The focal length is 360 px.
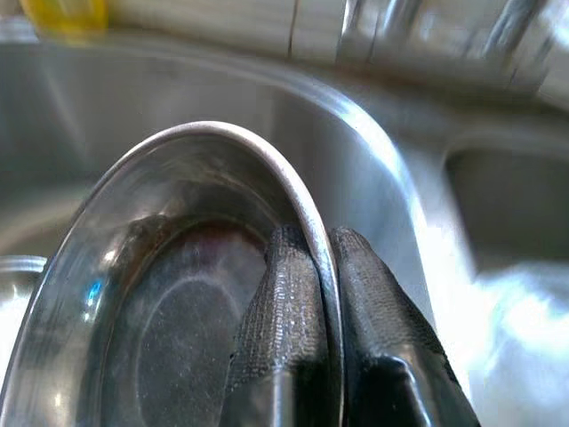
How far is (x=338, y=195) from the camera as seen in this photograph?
31.4 centimetres

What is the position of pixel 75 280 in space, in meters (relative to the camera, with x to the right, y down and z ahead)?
(-0.105, 0.035, 0.179)

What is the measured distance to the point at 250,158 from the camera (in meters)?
0.118

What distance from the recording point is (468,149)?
0.322m

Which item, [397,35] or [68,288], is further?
[397,35]

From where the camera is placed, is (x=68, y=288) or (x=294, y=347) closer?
(x=294, y=347)

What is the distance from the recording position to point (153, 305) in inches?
6.93

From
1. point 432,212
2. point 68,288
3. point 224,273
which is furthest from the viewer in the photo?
point 432,212

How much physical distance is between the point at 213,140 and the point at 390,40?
0.201 metres

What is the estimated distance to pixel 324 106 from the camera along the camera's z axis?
325 mm

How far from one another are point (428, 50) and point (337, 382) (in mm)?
273

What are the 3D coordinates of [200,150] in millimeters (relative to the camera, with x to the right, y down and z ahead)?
(-34, -24, 143)

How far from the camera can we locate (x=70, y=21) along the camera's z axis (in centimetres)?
33.5

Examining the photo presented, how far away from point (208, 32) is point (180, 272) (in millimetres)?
301

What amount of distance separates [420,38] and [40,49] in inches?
13.20

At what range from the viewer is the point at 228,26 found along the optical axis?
37.2cm

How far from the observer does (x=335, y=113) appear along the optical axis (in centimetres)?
32.0

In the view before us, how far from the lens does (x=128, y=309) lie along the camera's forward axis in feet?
0.602

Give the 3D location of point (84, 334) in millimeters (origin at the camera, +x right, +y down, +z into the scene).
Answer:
(-99, 61, 178)

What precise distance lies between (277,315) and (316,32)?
1.202 feet

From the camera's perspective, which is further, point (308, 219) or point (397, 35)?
point (397, 35)

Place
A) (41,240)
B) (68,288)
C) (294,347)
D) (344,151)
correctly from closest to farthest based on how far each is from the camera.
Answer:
(294,347)
(68,288)
(344,151)
(41,240)

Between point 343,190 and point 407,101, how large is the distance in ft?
0.404
